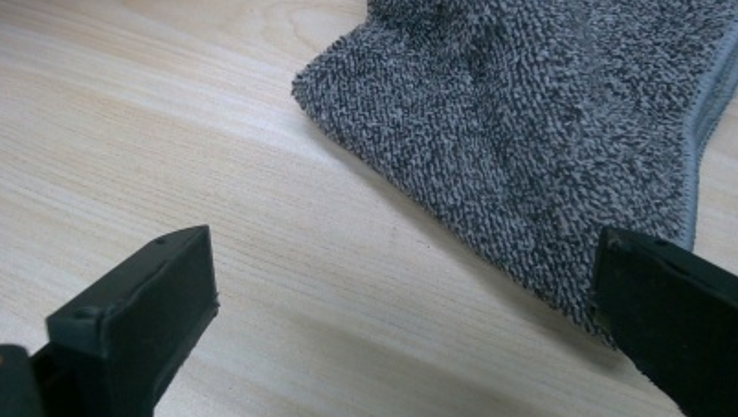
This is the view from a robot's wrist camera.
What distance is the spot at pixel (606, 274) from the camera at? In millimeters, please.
80 millimeters from the camera.
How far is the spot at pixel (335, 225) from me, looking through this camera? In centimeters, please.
Approximately 14.6 centimeters.
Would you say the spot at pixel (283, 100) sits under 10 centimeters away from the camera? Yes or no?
no
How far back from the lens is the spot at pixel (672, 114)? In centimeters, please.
Somewhere near 13.6 centimeters.
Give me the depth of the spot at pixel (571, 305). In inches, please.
It's roughly 4.6 inches from the lens.
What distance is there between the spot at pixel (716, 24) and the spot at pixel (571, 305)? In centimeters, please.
Roughly 11.4 centimeters.
